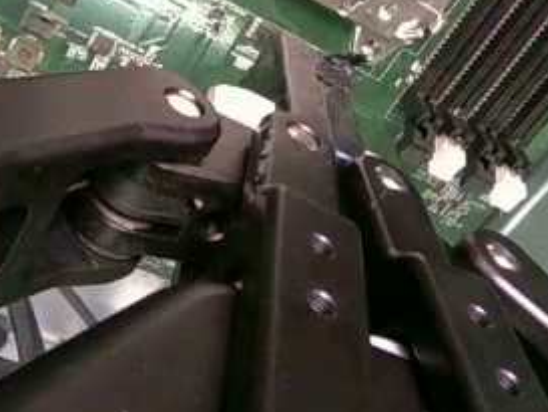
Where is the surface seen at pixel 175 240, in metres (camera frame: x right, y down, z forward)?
(-0.014, 0.005, 0.113)

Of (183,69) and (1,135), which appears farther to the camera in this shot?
(183,69)

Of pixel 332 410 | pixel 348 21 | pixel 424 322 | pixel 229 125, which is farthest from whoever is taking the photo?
pixel 348 21

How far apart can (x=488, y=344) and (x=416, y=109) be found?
12.1 cm

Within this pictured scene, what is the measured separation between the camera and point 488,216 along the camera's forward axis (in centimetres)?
23.9

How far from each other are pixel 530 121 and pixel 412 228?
0.11 meters

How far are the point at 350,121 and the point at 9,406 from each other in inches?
3.65

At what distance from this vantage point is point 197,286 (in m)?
0.09

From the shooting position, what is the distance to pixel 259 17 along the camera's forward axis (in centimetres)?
19.7

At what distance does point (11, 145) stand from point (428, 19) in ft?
0.45

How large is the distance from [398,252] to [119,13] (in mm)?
116

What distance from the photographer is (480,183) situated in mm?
210

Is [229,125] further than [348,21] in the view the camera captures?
No

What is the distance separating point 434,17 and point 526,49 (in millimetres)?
28

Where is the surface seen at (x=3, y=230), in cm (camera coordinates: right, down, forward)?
(-3.2, 0.3, 9.4)

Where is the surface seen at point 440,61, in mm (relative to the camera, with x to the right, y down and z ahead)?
(43, -37, 204)

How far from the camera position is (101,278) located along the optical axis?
0.11m

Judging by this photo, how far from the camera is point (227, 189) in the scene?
115 mm

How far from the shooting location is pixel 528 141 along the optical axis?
0.22m

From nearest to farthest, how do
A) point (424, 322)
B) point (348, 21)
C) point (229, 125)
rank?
point (424, 322)
point (229, 125)
point (348, 21)

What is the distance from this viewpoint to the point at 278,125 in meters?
0.12

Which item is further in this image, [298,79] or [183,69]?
[183,69]

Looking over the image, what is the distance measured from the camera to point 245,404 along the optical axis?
0.07 metres
